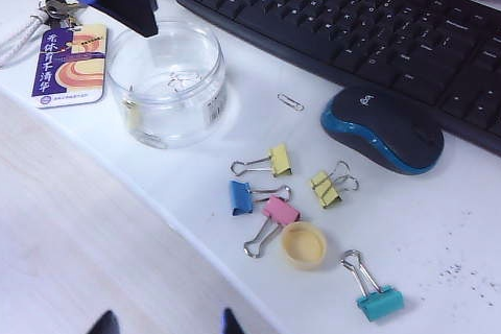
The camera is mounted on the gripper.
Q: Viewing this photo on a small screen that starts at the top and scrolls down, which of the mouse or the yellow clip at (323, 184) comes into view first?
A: the mouse
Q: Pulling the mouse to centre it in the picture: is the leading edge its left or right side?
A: left
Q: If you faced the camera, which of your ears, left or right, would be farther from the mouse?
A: right
